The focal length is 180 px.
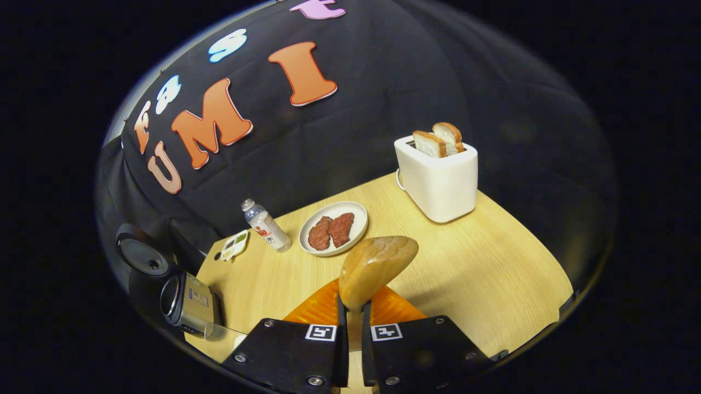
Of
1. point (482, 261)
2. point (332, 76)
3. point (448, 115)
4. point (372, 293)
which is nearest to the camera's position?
point (372, 293)

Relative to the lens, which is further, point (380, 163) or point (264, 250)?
point (380, 163)

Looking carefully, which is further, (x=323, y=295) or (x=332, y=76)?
(x=332, y=76)

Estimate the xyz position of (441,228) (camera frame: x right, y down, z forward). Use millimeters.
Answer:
(185, 64, 327)

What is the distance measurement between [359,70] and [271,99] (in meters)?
0.30

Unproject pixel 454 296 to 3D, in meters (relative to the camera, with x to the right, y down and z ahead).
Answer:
(0.159, 0.168, 0.199)

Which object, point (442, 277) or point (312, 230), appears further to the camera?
point (312, 230)

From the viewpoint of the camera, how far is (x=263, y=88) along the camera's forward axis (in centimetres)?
39.6

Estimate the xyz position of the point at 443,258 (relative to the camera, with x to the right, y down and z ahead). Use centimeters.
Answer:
(16.4, 11.7, 26.9)

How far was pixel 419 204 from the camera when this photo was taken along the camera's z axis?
37.7 cm

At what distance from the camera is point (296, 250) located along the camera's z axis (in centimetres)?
44.5

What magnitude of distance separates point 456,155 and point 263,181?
24.05 inches

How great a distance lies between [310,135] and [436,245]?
0.50m

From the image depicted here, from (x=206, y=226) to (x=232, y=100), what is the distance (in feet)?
2.33

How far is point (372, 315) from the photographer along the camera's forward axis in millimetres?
84

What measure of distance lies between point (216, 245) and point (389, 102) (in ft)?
3.48

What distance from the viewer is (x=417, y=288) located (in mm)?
242

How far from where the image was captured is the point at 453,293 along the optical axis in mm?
204

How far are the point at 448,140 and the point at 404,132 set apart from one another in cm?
31.1

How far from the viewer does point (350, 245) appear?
14.60 inches

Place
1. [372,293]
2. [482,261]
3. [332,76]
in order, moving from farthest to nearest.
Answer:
[332,76] → [482,261] → [372,293]

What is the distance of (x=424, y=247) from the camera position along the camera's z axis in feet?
1.01

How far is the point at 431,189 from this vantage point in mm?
289
